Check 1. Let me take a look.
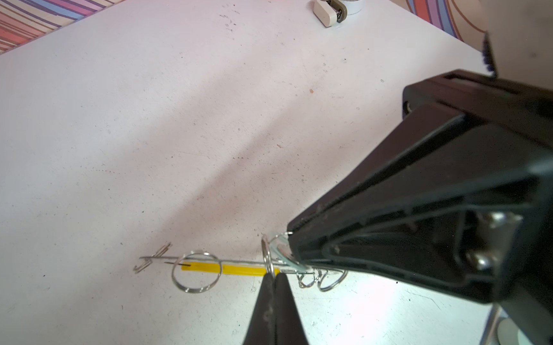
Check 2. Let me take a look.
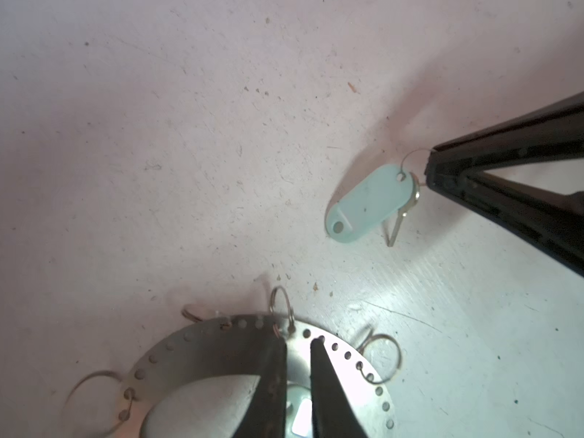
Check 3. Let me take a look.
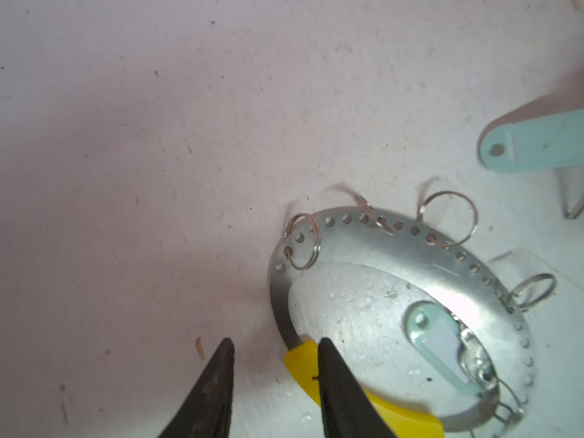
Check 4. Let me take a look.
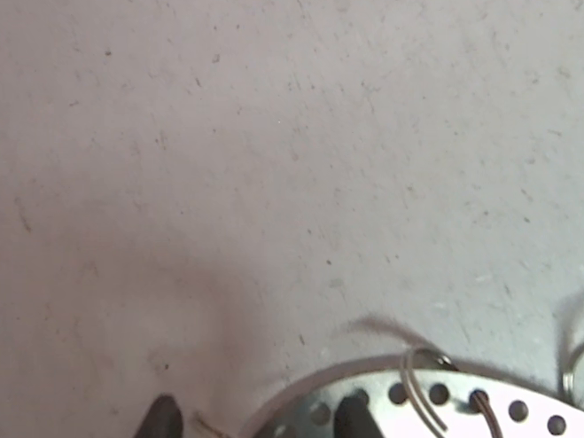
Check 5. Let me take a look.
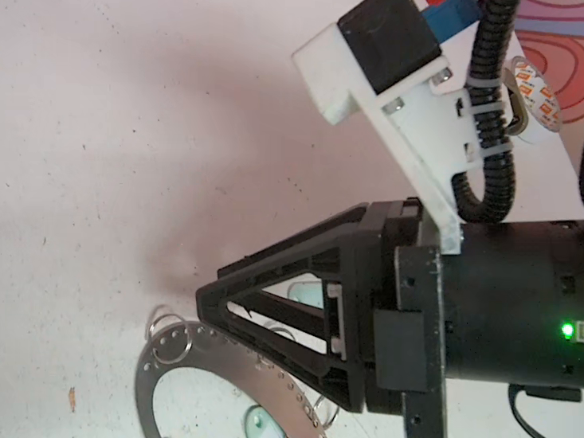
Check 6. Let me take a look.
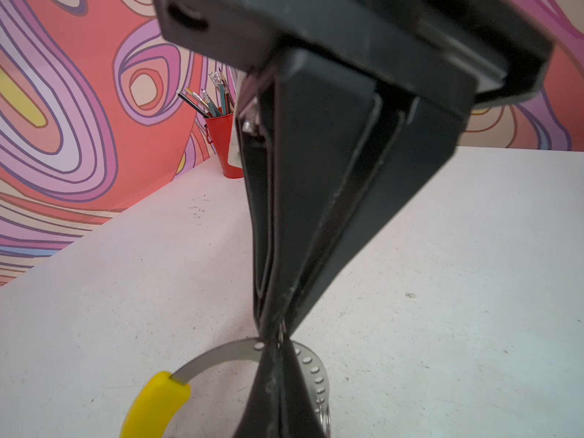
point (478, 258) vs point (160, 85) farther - Point (160, 85)
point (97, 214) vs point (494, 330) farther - Point (97, 214)
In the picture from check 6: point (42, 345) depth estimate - 25.8 centimetres
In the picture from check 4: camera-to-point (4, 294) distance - 12.3 centimetres
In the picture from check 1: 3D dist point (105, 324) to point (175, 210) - 11.4 centimetres
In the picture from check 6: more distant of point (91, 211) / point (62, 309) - Point (91, 211)
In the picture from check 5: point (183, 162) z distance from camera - 32.3 centimetres
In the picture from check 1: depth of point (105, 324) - 20.9 centimetres
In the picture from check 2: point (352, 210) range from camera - 13.1 centimetres
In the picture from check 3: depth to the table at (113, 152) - 11.2 centimetres
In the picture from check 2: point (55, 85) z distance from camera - 12.0 centimetres
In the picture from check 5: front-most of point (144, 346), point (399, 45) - Point (399, 45)
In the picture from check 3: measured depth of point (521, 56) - 13.0 centimetres
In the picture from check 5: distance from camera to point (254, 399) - 30.0 centimetres
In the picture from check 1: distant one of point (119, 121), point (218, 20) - Point (218, 20)
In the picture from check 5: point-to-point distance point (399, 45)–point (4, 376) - 20.1 centimetres
